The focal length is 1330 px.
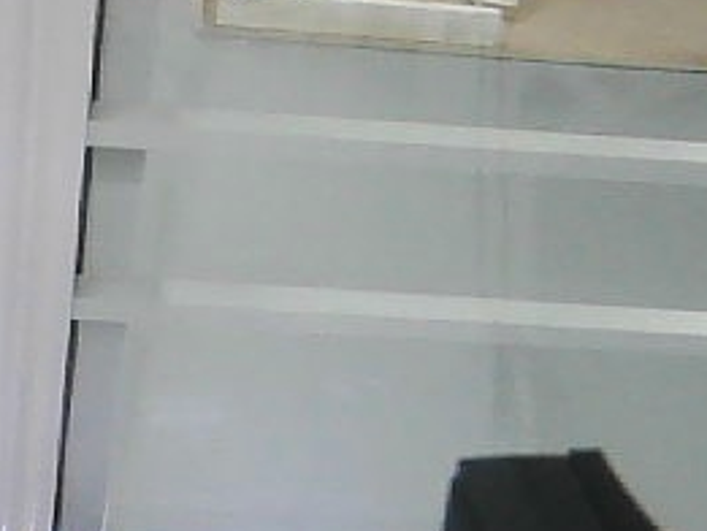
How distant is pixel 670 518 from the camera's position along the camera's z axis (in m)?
0.539

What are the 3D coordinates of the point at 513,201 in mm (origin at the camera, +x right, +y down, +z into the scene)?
(51, -21, 441)

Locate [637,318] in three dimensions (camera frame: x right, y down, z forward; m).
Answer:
(0.096, 0.018, 0.475)

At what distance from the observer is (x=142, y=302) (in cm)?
43.2

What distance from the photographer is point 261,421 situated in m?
0.485

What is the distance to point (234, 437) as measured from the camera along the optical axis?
1.598 feet

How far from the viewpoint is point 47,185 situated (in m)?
0.399

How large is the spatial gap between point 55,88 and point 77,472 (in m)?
0.166

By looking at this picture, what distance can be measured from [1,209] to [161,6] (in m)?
0.082

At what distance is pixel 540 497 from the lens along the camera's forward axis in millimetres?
107

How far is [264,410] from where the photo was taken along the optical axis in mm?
482

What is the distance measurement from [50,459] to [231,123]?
14.0 centimetres

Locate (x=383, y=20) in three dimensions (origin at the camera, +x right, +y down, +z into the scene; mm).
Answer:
(9, -72, 396)

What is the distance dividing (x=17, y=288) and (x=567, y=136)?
180 mm

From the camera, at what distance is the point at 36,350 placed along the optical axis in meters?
0.432

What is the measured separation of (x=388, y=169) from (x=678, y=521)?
0.205 m

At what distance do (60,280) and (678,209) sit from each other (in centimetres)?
20.1

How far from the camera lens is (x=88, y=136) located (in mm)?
393
